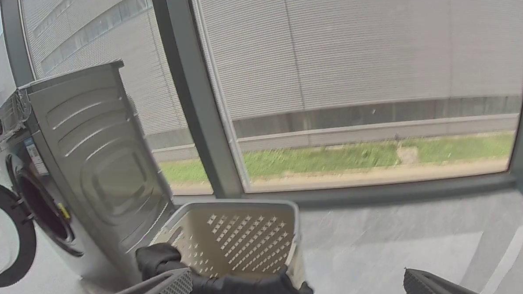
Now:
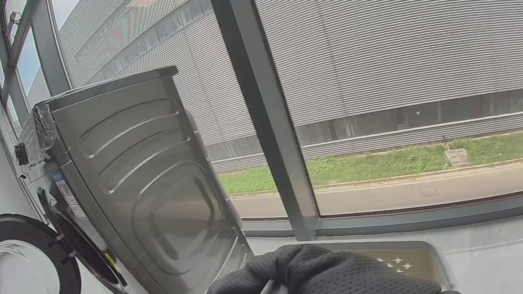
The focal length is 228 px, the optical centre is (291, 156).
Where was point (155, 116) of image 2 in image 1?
[104, 100]
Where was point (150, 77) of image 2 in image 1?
[104, 68]
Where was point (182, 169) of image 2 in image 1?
[122, 142]
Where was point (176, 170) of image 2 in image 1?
[117, 143]
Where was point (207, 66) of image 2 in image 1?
[152, 59]
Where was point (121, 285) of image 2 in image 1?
[70, 239]
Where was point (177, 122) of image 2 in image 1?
[121, 105]
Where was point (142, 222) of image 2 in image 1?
[88, 181]
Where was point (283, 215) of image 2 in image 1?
[214, 191]
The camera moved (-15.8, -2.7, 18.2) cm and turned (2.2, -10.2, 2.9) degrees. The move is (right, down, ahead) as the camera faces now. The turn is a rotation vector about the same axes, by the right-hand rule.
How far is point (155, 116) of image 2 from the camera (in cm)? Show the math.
Match in image 1: (104, 100)
Lens distortion: too large to triangulate
Depth by eye: about 52.9 cm
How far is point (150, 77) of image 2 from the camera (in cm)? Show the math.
Match in image 1: (104, 68)
Lens distortion: too large to triangulate
Depth by eye: about 52.2 cm
